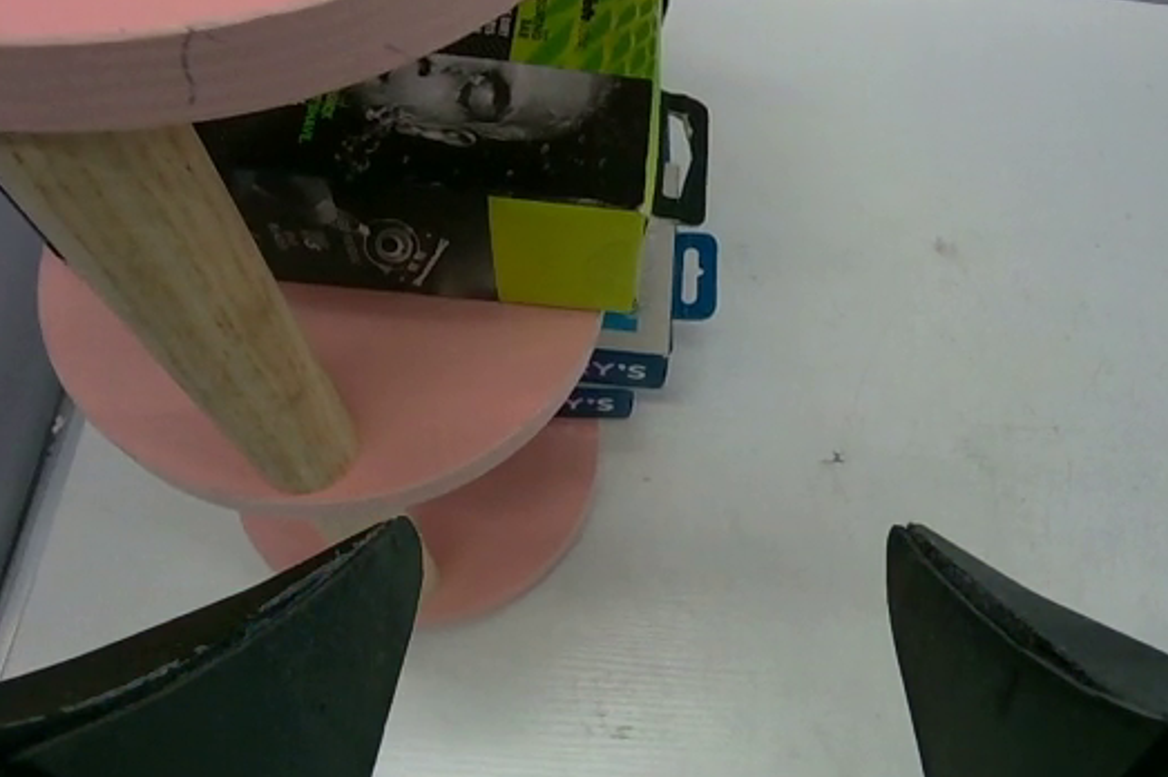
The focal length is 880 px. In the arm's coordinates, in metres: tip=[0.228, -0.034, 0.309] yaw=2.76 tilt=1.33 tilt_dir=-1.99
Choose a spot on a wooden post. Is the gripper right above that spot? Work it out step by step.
Wooden post: pixel (137, 208)
Spot straight below the gripper: (601, 737)
Gap right in the image ≈ -0.086 m
Gap up in the image ≈ 0.043 m
Image right, in the arm's axes = (cos(yaw), sin(yaw)) = (cos(2.76), sin(2.76)) = (-0.928, 0.372)
Image up, in the arm's axes = (-sin(yaw), cos(yaw)) = (-0.372, -0.928)
Move = gap right * image right + gap up * image up = -0.086 * (-0.928, 0.372) + 0.043 * (-0.372, -0.928) = (0.064, -0.072) m
New position = tip + move = (0.228, -0.034) + (0.064, -0.072) = (0.292, -0.106) m
Distance to move = sqrt(0.064^2 + (-0.072)^2) = 0.096 m
Lined up (within 0.02 m)? 0.096 >= 0.02, so no
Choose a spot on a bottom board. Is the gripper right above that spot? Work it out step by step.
Bottom board: pixel (499, 532)
Spot straight below the gripper: (601, 737)
Gap right in the image ≈ -0.055 m
Gap up in the image ≈ 0.090 m
Image right, in the arm's axes = (cos(yaw), sin(yaw)) = (cos(2.76), sin(2.76)) = (-0.928, 0.372)
Image up, in the arm's axes = (-sin(yaw), cos(yaw)) = (-0.372, -0.928)
Move = gap right * image right + gap up * image up = -0.055 * (-0.928, 0.372) + 0.090 * (-0.372, -0.928) = (0.018, -0.104) m
New position = tip + move = (0.228, -0.034) + (0.018, -0.104) = (0.246, -0.138) m
Distance to move = sqrt(0.018^2 + (-0.104)^2) = 0.106 m
Lined up (within 0.02 m)? 0.106 >= 0.02, so no
